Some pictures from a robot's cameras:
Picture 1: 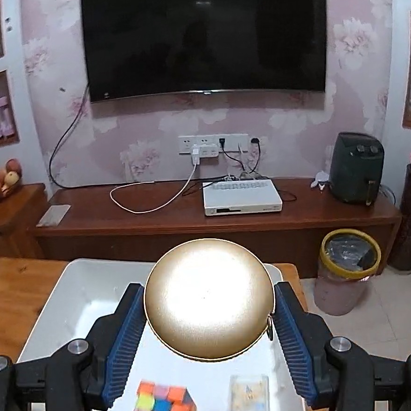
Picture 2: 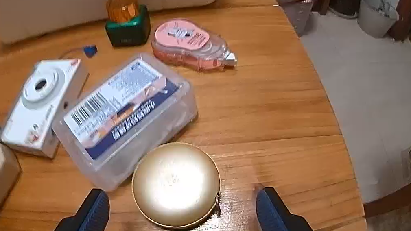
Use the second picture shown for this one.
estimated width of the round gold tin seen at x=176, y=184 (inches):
1.9
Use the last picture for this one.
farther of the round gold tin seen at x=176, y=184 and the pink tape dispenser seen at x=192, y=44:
pink tape dispenser
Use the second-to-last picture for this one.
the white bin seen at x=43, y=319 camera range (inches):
11.6
